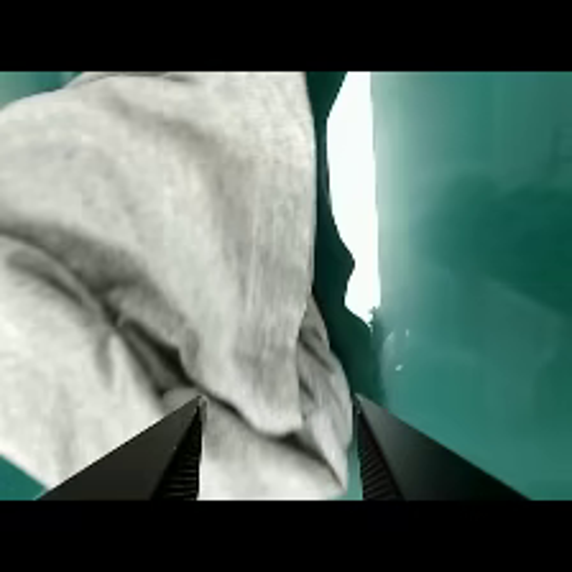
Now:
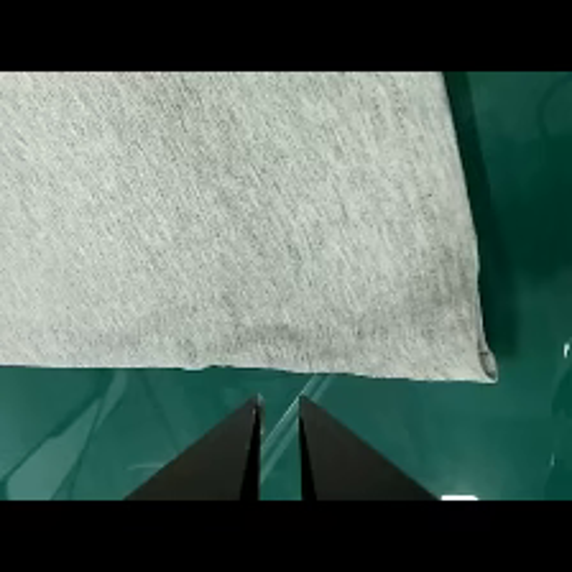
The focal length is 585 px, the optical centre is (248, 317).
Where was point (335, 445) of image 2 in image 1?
on the gripper
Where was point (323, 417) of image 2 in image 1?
on the gripper
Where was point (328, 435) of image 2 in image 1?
on the gripper
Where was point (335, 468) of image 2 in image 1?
on the gripper
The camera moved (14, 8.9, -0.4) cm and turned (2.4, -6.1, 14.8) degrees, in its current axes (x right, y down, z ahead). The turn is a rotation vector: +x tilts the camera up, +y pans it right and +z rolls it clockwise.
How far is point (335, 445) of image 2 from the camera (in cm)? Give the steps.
Same point in image 1: it moves with the camera, so can't triangulate
Estimated depth ≈ 15.3 cm
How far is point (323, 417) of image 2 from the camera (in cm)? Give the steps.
Same point in image 1: it moves with the camera, so can't triangulate
Estimated depth ≈ 17.3 cm
